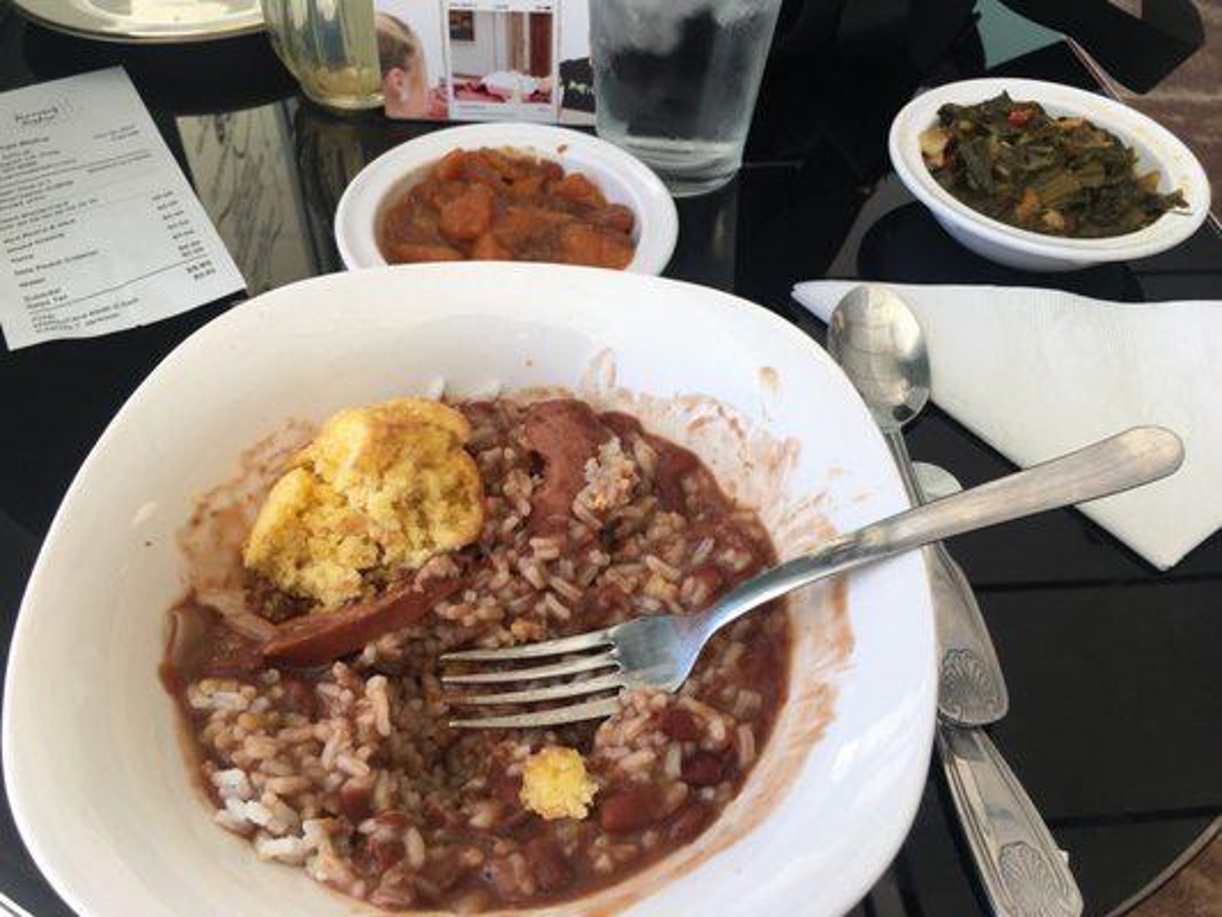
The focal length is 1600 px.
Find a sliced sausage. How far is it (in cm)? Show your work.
Position in the image: (351, 624)
Edges: (264, 659), (464, 583)
Size in the image = sqrt((464 - 264)^2 + (659 - 583)^2) = 214 px
True size ≈ 5.3 cm
Distance = focal length * true size / size in the image = 1600 * 5.3 / 214 = 39.6 cm
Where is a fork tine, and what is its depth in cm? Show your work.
Position in the image: (546, 691)
Edges: (450, 702), (622, 682)
Size in the image = sqrt((622 - 450)^2 + (702 - 682)^2) = 173 px
True size ≈ 4.3 cm
Distance = focal length * true size / size in the image = 1600 * 4.3 / 173 = 39.8 cm
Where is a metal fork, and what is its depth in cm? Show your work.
Position in the image: (842, 551)
Edges: (457, 723), (1179, 441)
Size in the image = sqrt((1179 - 457)^2 + (723 - 441)^2) = 775 px
True size ≈ 18.6 cm
Distance = focal length * true size / size in the image = 1600 * 18.6 / 775 = 38.4 cm
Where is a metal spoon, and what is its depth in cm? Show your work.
Position in the image: (893, 402)
Edges: (860, 287), (984, 723)
Size in the image = sqrt((984 - 860)^2 + (723 - 287)^2) = 453 px
True size ≈ 14.4 cm
Distance = focal length * true size / size in the image = 1600 * 14.4 / 453 = 50.9 cm
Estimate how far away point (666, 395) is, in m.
0.44
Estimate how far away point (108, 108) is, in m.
0.62
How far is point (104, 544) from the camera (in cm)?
37.5
